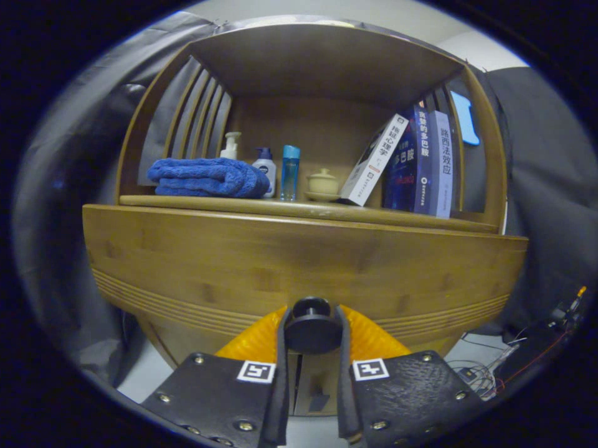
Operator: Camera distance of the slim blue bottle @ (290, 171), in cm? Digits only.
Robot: 46.0
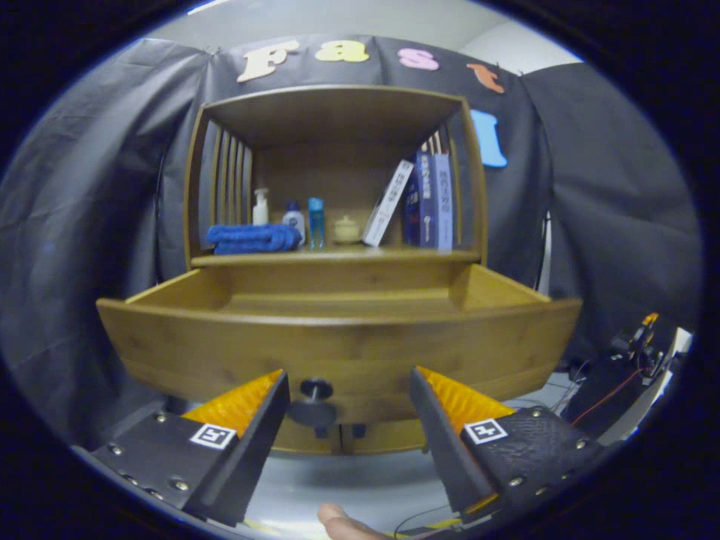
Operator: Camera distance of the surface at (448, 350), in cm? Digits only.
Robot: 15.5
